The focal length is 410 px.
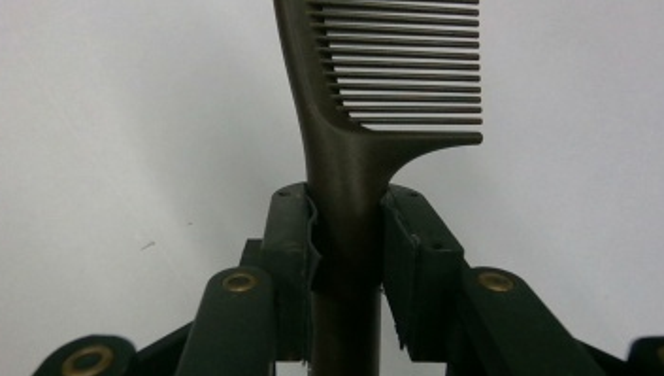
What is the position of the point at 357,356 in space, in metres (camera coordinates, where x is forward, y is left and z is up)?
(0.087, -0.005, -0.036)

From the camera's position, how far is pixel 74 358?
0.052 meters

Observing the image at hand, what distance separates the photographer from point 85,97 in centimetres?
18.2

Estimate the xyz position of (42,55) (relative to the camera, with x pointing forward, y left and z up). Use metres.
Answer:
(0.184, 0.135, 0.062)

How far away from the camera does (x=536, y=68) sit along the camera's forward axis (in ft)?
0.721

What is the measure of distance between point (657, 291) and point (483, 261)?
84 mm

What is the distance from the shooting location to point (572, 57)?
225mm

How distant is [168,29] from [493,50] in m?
0.166

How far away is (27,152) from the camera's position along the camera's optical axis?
0.563ft

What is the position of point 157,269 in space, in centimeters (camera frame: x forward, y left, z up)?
(16.6, 7.3, -3.4)

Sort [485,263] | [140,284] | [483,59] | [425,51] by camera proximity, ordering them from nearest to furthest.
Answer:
[425,51], [140,284], [485,263], [483,59]

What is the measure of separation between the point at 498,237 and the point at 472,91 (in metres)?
0.129

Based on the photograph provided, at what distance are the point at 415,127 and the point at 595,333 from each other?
16.6 cm

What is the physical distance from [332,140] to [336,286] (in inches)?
1.15

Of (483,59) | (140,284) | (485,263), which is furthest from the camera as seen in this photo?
(483,59)

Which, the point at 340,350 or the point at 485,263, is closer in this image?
the point at 340,350

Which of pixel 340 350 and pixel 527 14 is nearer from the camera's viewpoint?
pixel 340 350

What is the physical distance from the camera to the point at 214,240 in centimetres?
17.3

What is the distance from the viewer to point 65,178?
0.171m

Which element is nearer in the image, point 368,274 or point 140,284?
point 368,274

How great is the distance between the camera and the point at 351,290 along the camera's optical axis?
0.083m

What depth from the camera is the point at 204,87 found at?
0.191 meters

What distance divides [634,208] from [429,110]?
0.183 metres
